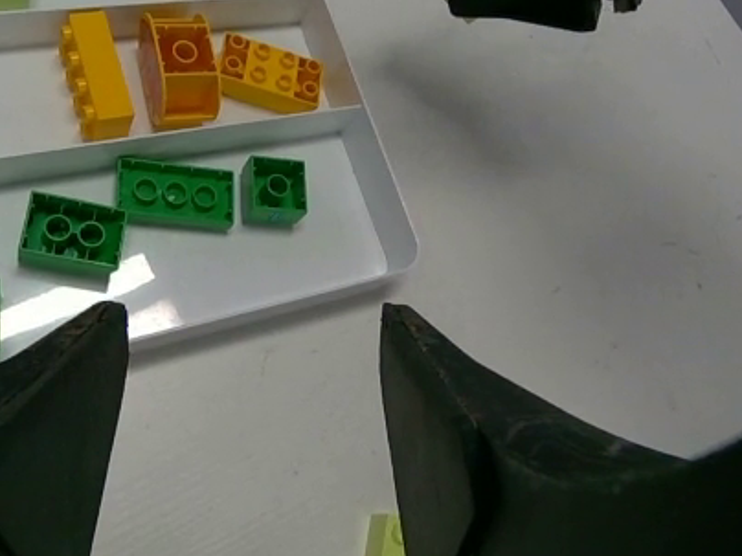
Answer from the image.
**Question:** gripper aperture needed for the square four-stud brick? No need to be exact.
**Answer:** 4 centimeters.

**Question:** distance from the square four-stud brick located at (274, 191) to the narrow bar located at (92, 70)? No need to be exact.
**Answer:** 12 centimeters.

